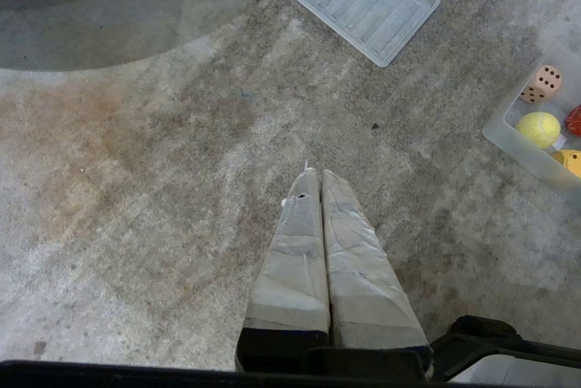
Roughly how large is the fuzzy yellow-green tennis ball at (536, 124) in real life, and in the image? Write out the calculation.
Physical span ≈ 6.3 cm
Edges: (525, 115), (556, 140)
Span in pixels = sqrt((556 - 525)^2 + (140 - 115)^2) = 40 px
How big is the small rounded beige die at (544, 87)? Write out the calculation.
Physical span ≈ 4.6 cm
Edges: (532, 78), (553, 94)
Span in pixels = sqrt((553 - 532)^2 + (94 - 78)^2) = 26 px
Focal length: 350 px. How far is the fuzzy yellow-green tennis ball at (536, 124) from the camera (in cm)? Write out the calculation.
Depth = focal length * physical span / span in pixels = 350 * 6.3 / 40 = 55.1 cm
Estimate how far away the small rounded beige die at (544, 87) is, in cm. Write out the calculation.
Depth = focal length * physical span / span in pixels = 350 * 4.6 / 26 = 61.9 cm
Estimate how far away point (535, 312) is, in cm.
61.1
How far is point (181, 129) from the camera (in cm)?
61.2
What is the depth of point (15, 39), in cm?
61.5
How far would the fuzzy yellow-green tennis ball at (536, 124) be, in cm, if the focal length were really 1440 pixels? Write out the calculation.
Depth = focal length * physical span / span in pixels = 1440 * 6.3 / 40 = 226.8 cm
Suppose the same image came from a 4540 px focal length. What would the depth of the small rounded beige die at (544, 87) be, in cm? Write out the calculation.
Depth = focal length * physical span / span in pixels = 4540 * 4.6 / 26 = 803.2 cm
